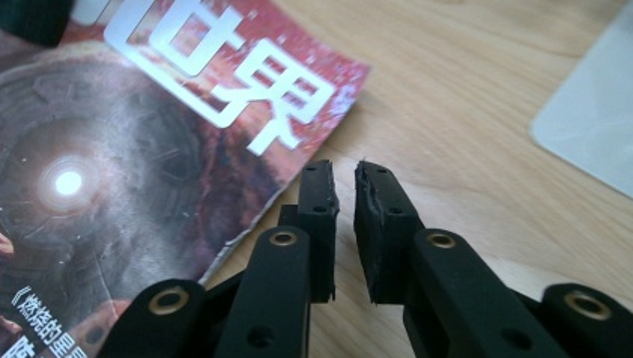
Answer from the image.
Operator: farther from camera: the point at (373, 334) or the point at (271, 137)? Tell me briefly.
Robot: the point at (271, 137)
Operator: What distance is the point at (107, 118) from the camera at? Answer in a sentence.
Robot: The camera is 13.4 centimetres from the point at (107, 118).
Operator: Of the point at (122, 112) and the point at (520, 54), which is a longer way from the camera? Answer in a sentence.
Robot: The point at (520, 54) is the farther one.
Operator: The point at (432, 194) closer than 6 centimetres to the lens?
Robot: No
